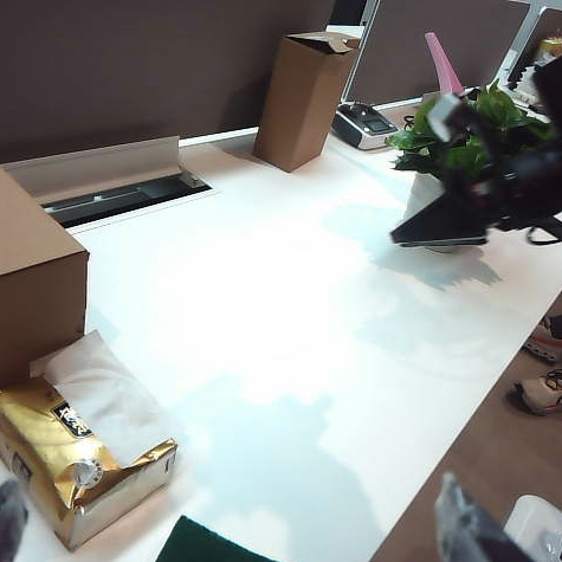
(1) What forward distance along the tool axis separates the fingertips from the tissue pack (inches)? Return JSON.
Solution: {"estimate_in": 8.6}
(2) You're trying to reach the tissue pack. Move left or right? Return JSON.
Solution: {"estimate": "left"}
